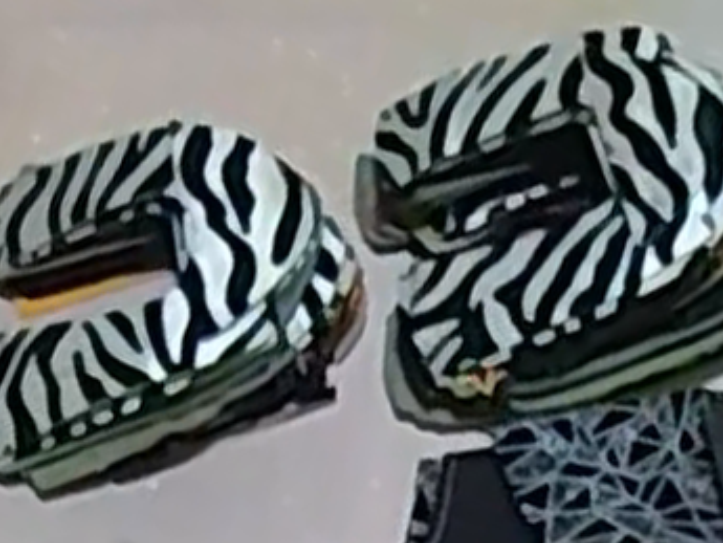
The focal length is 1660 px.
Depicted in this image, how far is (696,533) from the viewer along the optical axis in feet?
1.86

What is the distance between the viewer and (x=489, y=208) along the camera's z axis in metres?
0.74

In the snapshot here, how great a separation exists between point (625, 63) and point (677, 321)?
0.12m

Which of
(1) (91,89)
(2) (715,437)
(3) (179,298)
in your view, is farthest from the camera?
(1) (91,89)

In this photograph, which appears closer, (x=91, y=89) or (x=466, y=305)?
(x=466, y=305)

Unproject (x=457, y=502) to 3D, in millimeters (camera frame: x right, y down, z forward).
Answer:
(36, 87, 631)

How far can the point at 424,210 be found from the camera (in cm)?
73.6

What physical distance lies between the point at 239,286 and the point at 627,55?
0.627 ft

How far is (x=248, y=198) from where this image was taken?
26.71 inches

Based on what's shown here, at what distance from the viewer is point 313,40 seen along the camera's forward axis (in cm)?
85.5

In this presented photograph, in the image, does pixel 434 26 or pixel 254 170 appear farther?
pixel 434 26

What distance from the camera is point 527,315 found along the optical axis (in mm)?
652

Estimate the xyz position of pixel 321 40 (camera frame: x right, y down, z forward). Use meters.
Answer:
(-0.021, -0.118, 0.855)

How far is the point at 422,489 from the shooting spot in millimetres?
642

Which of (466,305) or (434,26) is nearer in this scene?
(466,305)

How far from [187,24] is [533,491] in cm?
35.8

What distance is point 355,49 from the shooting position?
84.8 centimetres

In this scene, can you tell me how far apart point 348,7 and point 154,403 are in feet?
1.00

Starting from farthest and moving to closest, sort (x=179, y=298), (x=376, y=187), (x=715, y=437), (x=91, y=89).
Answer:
(x=91, y=89) > (x=376, y=187) > (x=179, y=298) > (x=715, y=437)

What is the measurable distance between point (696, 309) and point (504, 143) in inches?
4.38

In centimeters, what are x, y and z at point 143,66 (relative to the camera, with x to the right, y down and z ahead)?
(-11.1, -10.5, 84.3)

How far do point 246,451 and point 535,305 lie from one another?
12.9 cm

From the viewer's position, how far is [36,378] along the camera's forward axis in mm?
641
